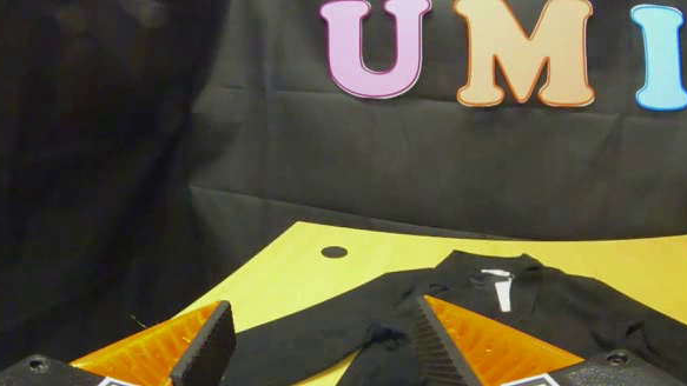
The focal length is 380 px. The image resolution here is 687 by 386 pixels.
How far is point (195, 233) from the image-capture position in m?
0.90

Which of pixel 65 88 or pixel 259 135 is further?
pixel 259 135

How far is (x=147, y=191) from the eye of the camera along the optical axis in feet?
2.35

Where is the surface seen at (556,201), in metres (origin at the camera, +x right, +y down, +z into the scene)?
(0.436, 0.040, 0.681)

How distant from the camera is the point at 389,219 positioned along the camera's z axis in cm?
80.9

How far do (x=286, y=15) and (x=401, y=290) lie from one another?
70.6cm

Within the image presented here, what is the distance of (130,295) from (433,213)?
0.69 m

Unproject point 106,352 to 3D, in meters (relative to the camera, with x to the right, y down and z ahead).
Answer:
(-0.066, 0.057, 0.083)

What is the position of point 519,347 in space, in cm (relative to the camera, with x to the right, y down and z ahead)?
(5.3, 5.6, 9.7)

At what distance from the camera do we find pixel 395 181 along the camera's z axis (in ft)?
2.56

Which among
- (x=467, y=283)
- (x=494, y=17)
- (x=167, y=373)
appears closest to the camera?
(x=167, y=373)

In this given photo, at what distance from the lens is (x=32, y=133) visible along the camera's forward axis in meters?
0.42

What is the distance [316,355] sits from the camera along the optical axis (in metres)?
0.31

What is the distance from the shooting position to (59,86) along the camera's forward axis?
44.9 centimetres

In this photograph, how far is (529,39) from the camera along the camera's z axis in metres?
0.60

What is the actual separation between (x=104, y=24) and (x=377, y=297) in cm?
65.1

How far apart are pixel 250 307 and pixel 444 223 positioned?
49.9 centimetres

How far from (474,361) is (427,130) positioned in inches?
26.70

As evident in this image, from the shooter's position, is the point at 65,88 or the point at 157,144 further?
the point at 157,144

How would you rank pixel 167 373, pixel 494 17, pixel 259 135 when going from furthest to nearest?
1. pixel 259 135
2. pixel 494 17
3. pixel 167 373

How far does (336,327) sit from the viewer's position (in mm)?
347

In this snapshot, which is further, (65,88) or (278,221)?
(278,221)

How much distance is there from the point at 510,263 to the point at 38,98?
2.413 ft
